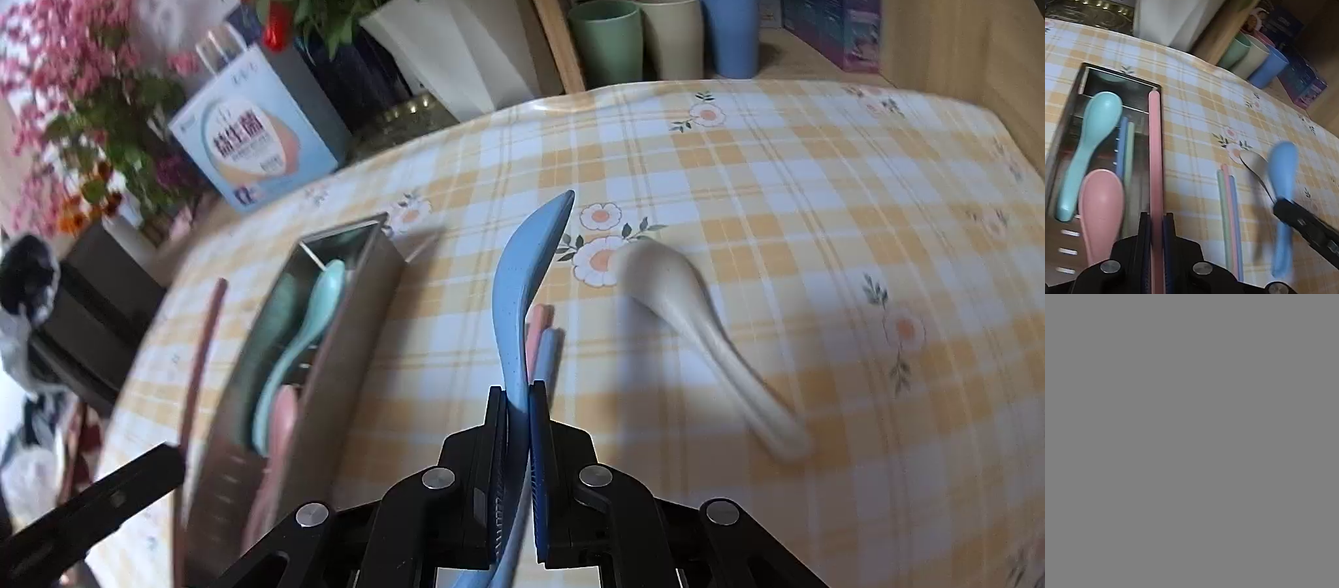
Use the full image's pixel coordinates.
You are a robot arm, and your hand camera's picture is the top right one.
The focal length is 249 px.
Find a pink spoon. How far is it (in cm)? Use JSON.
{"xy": [1100, 205], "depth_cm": 19.6}
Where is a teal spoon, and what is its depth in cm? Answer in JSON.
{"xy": [1092, 145], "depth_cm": 22.4}
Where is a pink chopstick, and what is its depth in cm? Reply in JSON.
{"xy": [1155, 149], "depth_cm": 13.8}
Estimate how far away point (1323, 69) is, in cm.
60.1
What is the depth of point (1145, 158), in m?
0.260
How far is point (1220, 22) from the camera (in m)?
0.402
